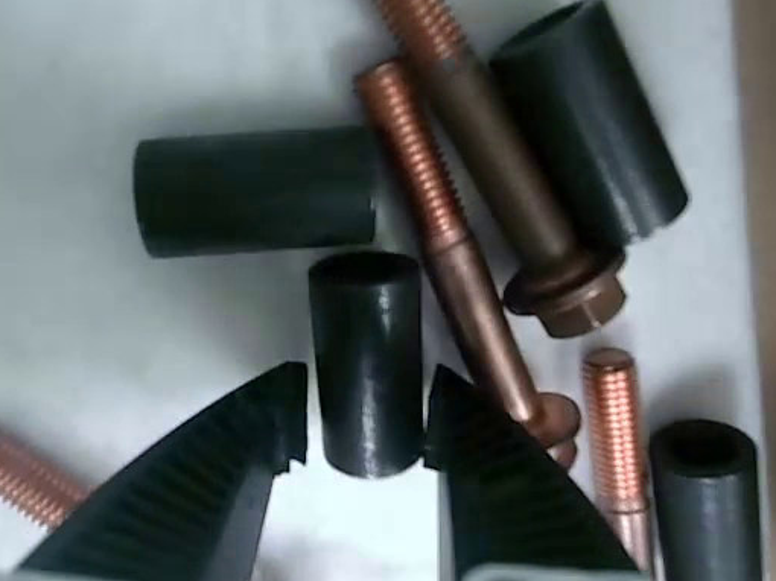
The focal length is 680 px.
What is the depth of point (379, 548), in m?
0.135
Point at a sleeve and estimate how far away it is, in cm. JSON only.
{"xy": [367, 359], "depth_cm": 10.5}
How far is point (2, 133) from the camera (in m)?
0.107
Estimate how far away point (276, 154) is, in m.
0.097
